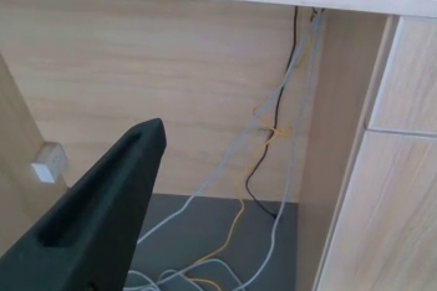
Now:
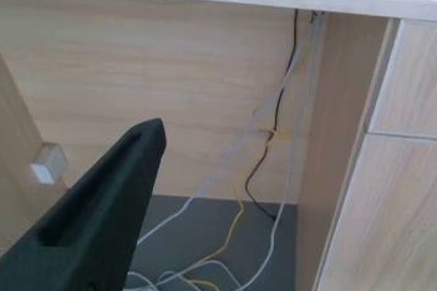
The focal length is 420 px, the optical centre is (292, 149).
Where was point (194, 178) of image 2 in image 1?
[195, 177]
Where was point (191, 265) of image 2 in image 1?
[192, 263]
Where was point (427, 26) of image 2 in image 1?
[426, 23]
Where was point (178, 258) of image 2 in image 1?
[179, 256]
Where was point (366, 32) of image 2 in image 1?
[366, 29]
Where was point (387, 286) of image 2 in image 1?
[388, 284]
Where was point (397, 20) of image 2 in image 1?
[397, 17]
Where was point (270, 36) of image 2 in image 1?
[270, 34]
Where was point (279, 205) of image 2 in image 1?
[280, 204]
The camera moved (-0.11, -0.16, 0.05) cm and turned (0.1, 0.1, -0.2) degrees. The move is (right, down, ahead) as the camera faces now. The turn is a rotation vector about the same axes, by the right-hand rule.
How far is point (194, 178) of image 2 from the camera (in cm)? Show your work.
In image 1: (195, 177)
Lens distortion: small
Without the rotation = (195, 177) rotated by (-0.1, -0.1, 0.2) degrees = (194, 177)
Parallax in y = 177 - 178 = -1 px, too small to triangulate
Depth by eye: about 127.7 cm
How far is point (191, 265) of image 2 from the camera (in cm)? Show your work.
In image 1: (192, 263)
Lens distortion: small
Without the rotation = (192, 263) rotated by (-0.1, -0.1, 0.2) degrees = (191, 263)
Parallax in y = 263 - 265 = -2 px, too small to triangulate
Depth by eye: about 119.0 cm
